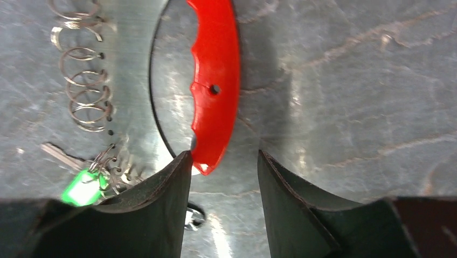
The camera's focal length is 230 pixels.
**Question:** For the longest reach from an image edge to the key seen at (x=73, y=162), should the arm enter from the right or left edge?
**Answer:** right

**Question:** Would the green tag seen at (x=81, y=194) be on the right or left hand side of a person looking over the camera's shoulder?
**Answer:** left

**Question:** Could the gripper sweep through the whole left half of the photo and hit the green tag seen at (x=81, y=194)?
**Answer:** yes

